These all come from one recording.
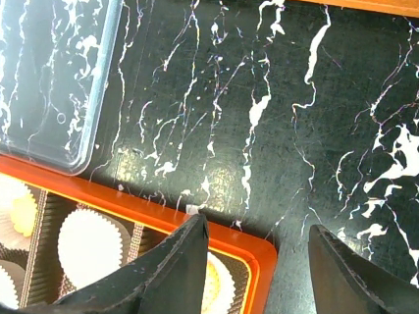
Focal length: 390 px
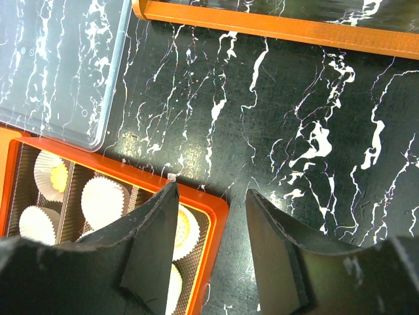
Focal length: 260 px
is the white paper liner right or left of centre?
left
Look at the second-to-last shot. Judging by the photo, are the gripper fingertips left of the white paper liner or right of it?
right
